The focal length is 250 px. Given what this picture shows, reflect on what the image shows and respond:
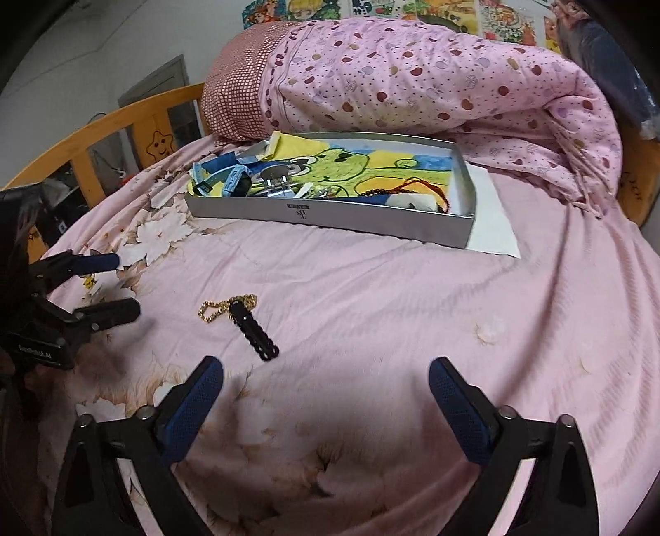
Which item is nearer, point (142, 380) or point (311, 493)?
point (311, 493)

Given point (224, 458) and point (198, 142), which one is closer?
point (224, 458)

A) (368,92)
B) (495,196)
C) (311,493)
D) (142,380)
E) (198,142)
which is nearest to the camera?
(311,493)

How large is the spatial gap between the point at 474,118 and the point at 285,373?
476mm

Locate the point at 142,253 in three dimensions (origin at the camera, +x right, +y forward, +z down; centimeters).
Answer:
(-23.1, 25.8, -4.2)

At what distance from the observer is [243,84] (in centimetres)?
39.0

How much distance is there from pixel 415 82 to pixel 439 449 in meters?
0.429

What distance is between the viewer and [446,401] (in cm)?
8.9

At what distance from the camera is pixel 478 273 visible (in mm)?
180

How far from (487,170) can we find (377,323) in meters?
0.366

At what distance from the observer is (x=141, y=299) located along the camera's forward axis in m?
0.198

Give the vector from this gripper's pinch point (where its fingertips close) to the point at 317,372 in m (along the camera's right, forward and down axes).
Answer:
(-0.006, 0.013, 0.014)

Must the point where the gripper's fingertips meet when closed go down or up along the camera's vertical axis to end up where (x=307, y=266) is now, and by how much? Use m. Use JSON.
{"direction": "up", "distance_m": 0.053}

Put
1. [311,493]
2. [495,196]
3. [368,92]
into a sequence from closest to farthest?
[311,493] → [495,196] → [368,92]

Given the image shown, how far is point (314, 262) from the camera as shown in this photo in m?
0.210

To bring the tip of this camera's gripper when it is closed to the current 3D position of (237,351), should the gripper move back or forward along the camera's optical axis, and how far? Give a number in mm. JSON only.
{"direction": "forward", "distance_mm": 30}

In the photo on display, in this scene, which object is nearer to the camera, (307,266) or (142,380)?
(142,380)

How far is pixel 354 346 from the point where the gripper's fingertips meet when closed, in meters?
0.028

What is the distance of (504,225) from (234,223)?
12.08 inches

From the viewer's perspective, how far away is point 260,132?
0.477 meters

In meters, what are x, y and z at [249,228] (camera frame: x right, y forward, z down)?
(-0.082, 0.260, -0.063)

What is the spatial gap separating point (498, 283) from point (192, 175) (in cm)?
37.8

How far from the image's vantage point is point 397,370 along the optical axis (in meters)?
0.136

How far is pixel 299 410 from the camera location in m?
0.127

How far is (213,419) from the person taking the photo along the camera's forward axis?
4.94 inches

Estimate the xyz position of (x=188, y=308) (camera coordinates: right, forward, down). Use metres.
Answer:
(-0.114, 0.188, 0.018)
